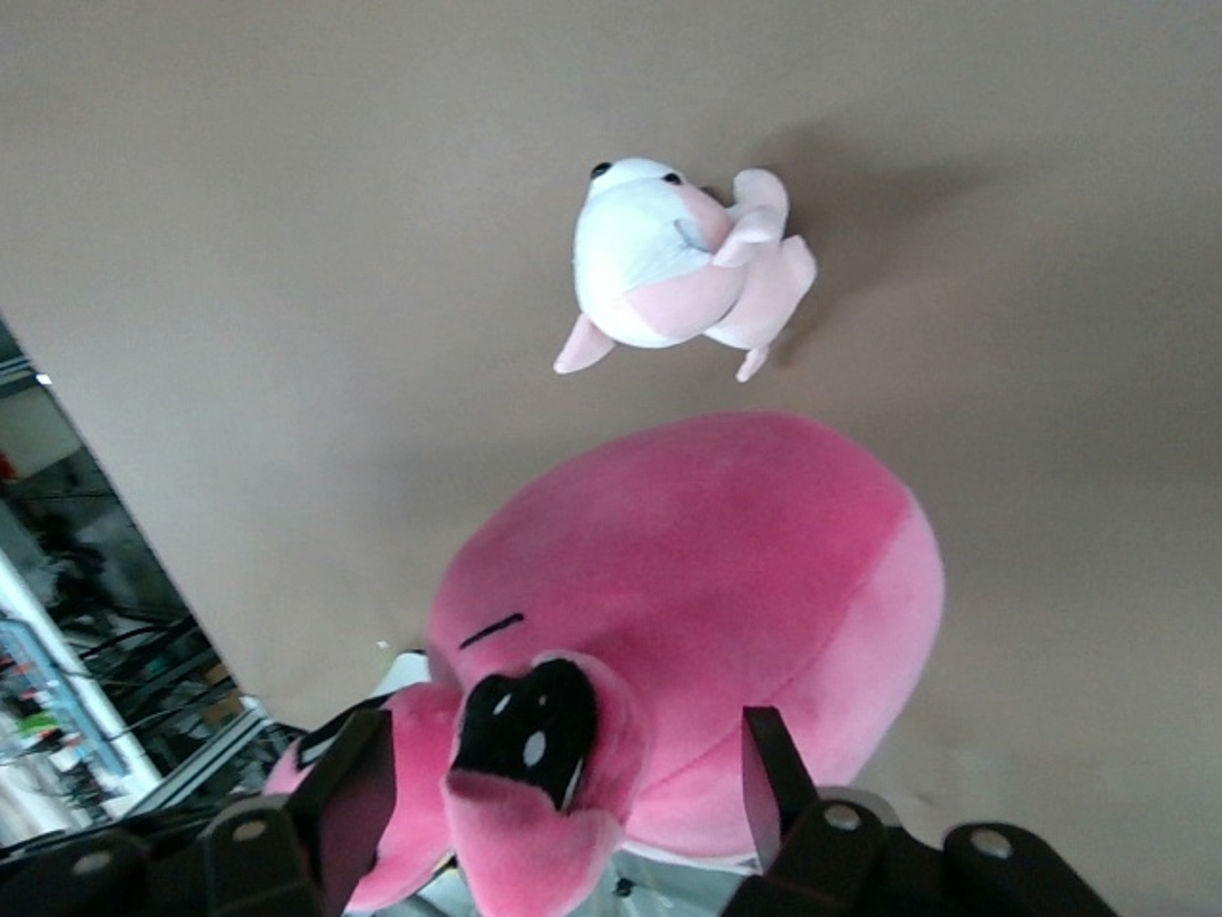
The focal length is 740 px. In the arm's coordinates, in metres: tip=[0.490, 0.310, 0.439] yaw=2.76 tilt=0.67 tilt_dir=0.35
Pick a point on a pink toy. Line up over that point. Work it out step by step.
Pink toy: pixel (715, 564)
Going straight down, the gripper lands at: (566, 730)
Error right in the image ≈ 0.015 m
Error up in the image ≈ 0.021 m
Image right, in the arm's axes = (cos(yaw), sin(yaw)) = (cos(2.76), sin(2.76)) = (-0.928, 0.372)
Image up, in the arm's axes = (-sin(yaw), cos(yaw)) = (-0.372, -0.928)
Move = error right × image right + error up × image up = 0.015 × (-0.928, 0.372) + 0.021 × (-0.372, -0.928) = (-0.022, -0.014) m
Target = tip + move = (0.490, 0.310) + (-0.022, -0.014) = (0.468, 0.296) m
Length of the move = √((-0.022)² + (-0.014)²) = 0.026 m
Lined up before moving (within 0.02 m)? 0.026 ≥ 0.02, so no
